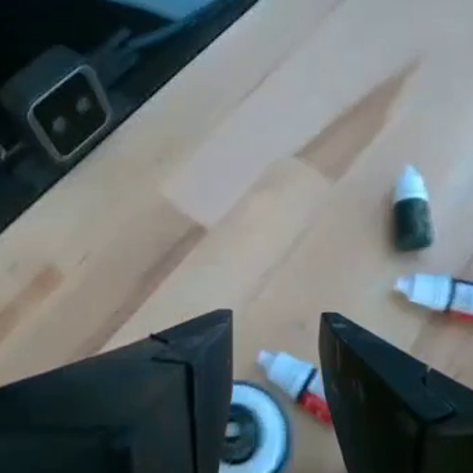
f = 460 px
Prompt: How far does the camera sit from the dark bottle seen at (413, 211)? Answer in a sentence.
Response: It's roughly 0.243 m from the lens.

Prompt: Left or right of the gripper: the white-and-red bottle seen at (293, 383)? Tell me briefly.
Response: Right, no doubt.

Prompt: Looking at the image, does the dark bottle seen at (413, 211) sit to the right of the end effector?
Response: Yep

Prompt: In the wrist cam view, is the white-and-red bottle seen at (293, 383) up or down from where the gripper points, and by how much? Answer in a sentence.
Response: The white-and-red bottle seen at (293, 383) is 0.074 m down.

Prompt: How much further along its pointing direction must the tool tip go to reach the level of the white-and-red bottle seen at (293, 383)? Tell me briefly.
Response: Roughly 0.079 m.

